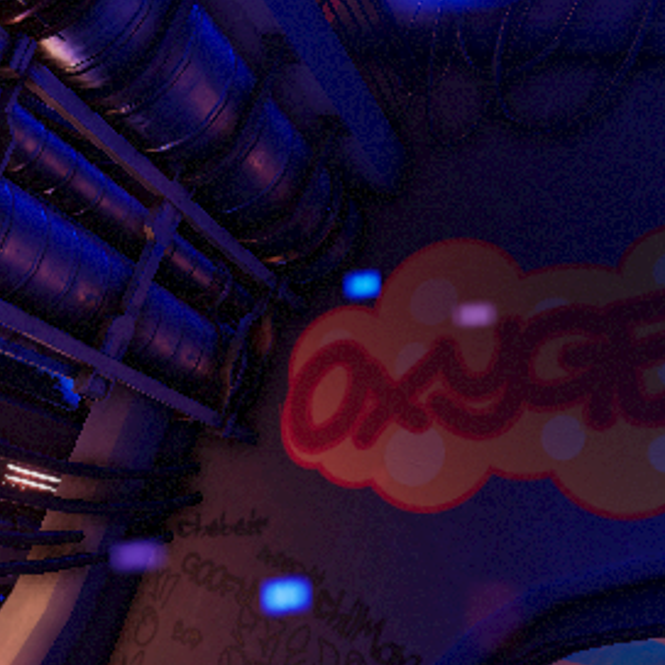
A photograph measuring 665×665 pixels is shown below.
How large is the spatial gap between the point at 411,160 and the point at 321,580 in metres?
6.57

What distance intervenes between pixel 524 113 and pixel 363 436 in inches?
211

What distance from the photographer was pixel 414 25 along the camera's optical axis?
43.1ft

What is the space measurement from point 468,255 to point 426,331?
1.26 m

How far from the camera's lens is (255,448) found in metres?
11.8

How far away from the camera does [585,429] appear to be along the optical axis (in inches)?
386

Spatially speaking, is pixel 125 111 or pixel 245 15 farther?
pixel 245 15

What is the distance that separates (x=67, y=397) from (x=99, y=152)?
4529 mm

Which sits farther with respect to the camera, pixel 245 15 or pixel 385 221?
pixel 385 221

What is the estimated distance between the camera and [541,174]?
11.5 metres

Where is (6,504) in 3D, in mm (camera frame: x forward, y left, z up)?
(13743, 5854, -3148)

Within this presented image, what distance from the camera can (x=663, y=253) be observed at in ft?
33.7

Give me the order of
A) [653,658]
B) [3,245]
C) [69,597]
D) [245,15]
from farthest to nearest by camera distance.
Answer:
[653,658], [69,597], [245,15], [3,245]

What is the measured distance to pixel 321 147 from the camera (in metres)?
10.9

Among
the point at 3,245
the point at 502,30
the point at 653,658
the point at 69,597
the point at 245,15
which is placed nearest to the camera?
the point at 3,245

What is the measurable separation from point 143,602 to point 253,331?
4570mm

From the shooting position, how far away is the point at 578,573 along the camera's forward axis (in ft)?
30.0

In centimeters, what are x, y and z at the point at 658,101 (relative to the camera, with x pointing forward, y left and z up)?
(1115, -447, 308)

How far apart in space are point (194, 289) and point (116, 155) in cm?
330

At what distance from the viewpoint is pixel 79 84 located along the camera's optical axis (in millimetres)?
8460

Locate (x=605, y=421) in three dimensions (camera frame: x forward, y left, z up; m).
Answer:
(9.74, -3.41, -1.17)

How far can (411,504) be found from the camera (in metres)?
10.4

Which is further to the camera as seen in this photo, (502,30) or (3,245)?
(502,30)
